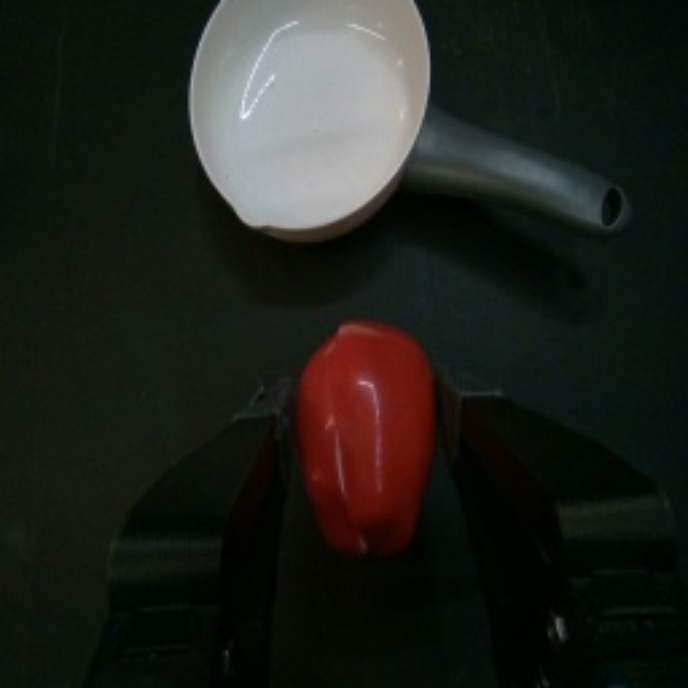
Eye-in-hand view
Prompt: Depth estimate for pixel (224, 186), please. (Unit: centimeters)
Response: 19.8 cm.

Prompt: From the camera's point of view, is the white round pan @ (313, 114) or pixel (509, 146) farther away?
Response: The white round pan @ (313, 114).

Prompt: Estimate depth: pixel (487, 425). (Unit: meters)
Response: 0.102 m.

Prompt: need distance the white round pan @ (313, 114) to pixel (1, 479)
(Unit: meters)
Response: 0.211 m.

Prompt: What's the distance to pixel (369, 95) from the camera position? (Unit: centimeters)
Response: 21.7 cm.

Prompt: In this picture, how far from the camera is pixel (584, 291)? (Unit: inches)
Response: 7.7 in.

